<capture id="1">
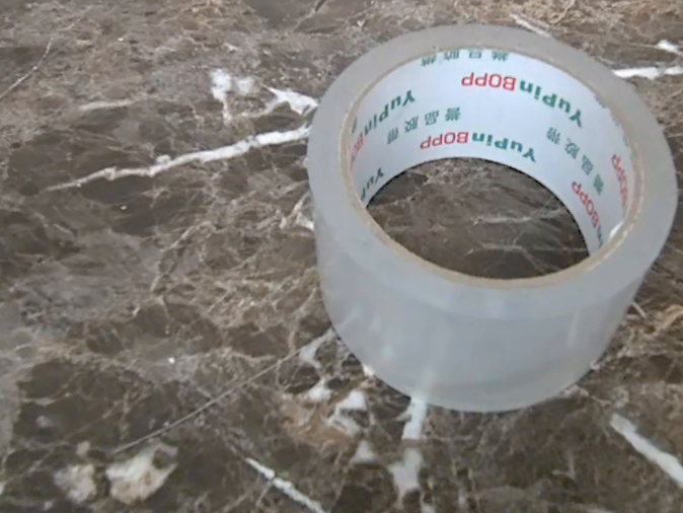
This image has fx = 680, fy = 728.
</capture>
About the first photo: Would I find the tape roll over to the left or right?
right

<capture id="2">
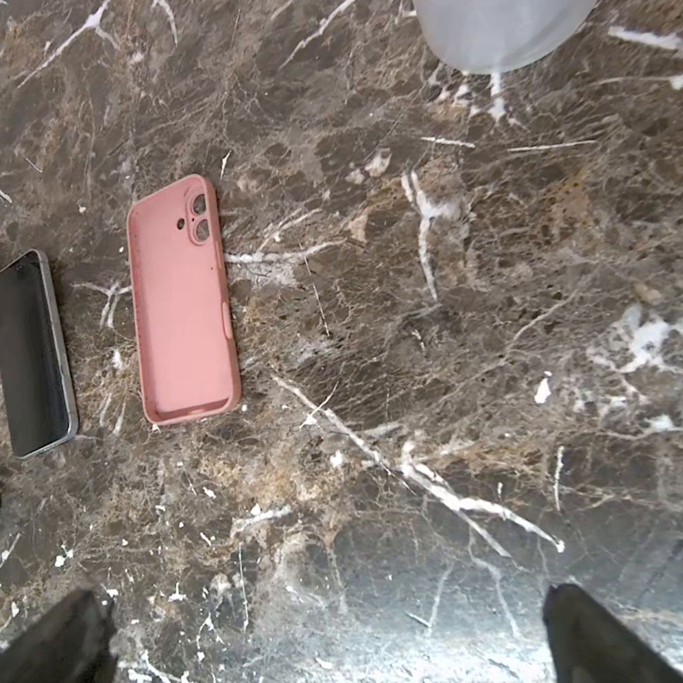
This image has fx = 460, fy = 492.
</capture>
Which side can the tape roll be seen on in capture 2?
right

